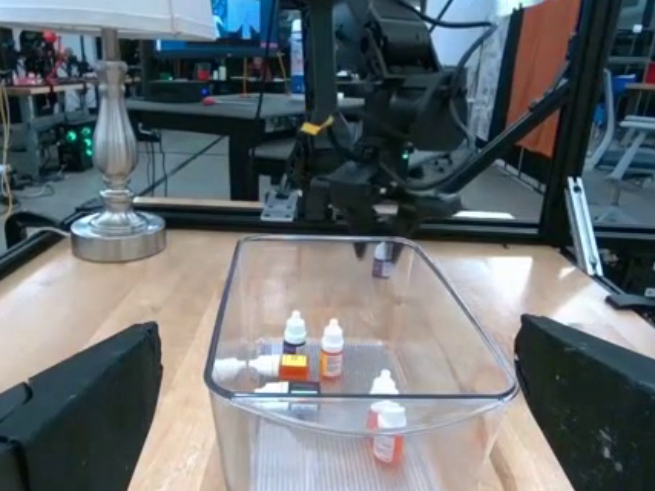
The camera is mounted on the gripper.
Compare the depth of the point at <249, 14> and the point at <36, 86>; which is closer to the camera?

The point at <249, 14>

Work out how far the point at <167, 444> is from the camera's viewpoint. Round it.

33 centimetres

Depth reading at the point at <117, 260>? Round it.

62 centimetres

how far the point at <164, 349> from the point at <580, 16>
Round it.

67 centimetres

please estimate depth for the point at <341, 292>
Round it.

46 centimetres

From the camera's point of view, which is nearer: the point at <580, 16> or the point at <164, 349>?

The point at <164, 349>

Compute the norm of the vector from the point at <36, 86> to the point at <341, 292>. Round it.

390 centimetres

